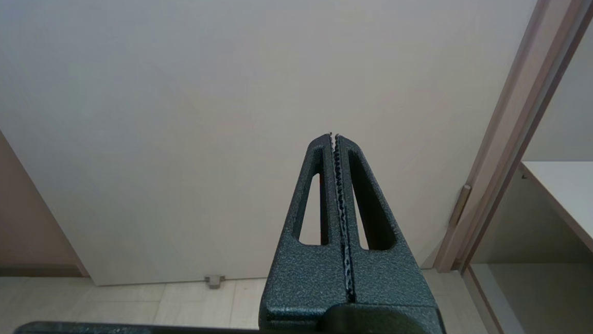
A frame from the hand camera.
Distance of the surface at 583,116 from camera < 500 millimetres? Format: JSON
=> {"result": false}
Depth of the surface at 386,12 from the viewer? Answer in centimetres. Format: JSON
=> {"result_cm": 51.4}
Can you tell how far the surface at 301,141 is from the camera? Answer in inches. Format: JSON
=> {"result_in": 26.0}
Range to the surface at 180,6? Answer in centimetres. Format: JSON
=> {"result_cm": 50.5}
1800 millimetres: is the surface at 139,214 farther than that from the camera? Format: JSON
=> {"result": false}
